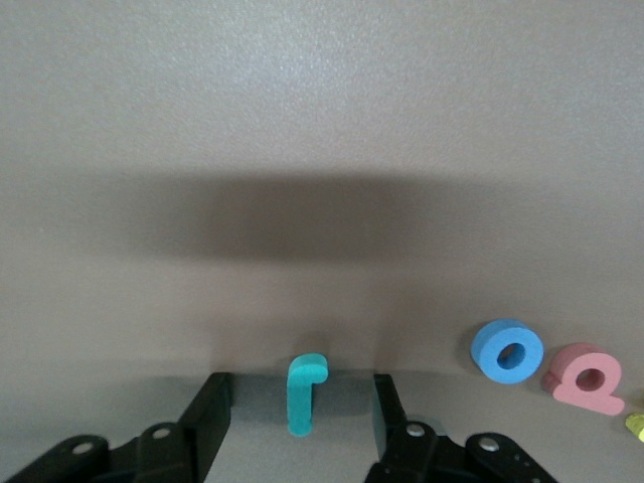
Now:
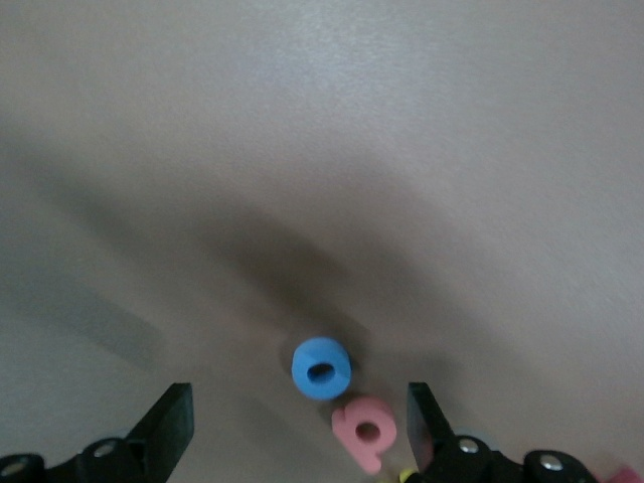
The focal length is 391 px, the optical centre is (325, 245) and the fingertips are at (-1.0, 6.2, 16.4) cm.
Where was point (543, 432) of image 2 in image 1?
out of view
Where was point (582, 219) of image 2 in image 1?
out of view
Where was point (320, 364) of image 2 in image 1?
[504, 349]
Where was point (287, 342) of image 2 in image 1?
[458, 348]
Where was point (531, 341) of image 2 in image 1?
out of view
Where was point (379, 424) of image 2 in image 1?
[597, 366]
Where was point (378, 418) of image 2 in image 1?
[592, 361]
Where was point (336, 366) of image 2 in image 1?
[521, 340]
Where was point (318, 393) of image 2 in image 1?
[520, 375]
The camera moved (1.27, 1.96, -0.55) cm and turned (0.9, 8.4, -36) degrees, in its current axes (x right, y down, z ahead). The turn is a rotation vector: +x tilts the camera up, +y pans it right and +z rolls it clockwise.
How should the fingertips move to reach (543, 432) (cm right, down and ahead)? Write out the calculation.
Match in image 1: out of view, so can't triangulate
Depth by eye ≈ 17.6 cm
Right of the camera ≈ 10.0 cm
Down from the camera ≈ 8.5 cm
From the fingertips = (right, down, depth) − fingertips = (10.0, 8.5, 17.6) − (-1.0, 6.2, 16.4) = (11.0, 2.3, 1.2) cm
Between the fingers? no
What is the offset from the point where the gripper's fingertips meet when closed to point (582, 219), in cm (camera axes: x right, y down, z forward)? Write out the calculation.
Match in image 1: out of view, so can't triangulate
Depth by eye ≈ 15.0 cm
Right of the camera = (x − centre x) × depth / focal length = (582 − 325) × 15.0 / 391 = 9.9 cm
Down from the camera = (y − centre y) × depth / focal length = (219 − 245) × 15.0 / 391 = -1.0 cm
From the fingertips = (right, down, depth) − fingertips = (9.9, -1.0, 15.0) − (-1.0, 6.2, 16.4) = (10.9, -7.2, -1.4) cm
Between the fingers? no
